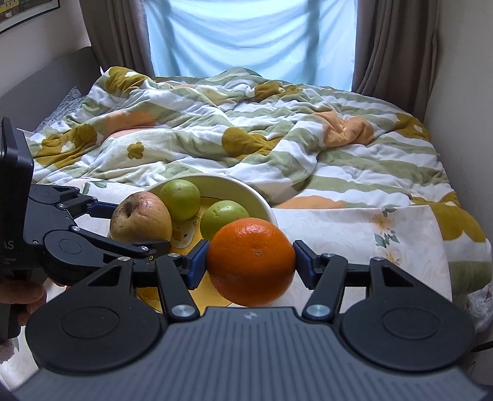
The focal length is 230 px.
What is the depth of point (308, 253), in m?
0.11
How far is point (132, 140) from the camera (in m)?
0.68
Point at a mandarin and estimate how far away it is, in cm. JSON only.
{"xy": [250, 256], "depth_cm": 10.9}
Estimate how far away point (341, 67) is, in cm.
111.7
